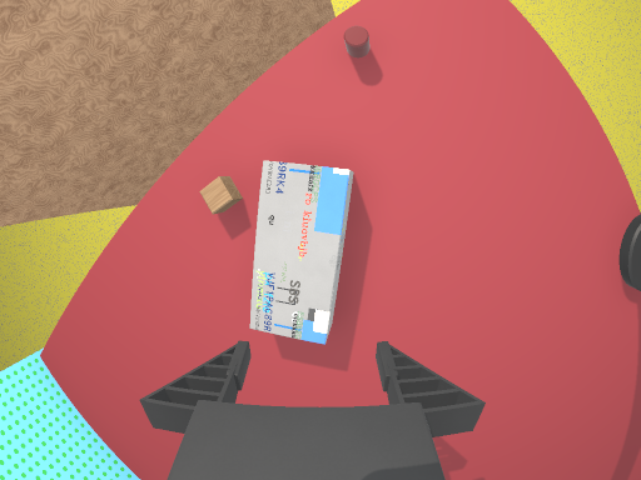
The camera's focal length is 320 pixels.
(1) Could you estimate how far the block seen at <220, 194> is from the camera?
Solution: 281 mm
(2) Would you say the box seen at <298, 249> lies more than 600 mm from where the camera is? Answer yes or no.
Solution: No
(3) What's the as-the-crow-flies distance from the box seen at <298, 249> to the spot at pixel <511, 98>?
Solution: 246 mm
(4) The cylinder seen at <357, 41>: more than 100 mm from the lens or not? Answer yes or no.
Solution: Yes
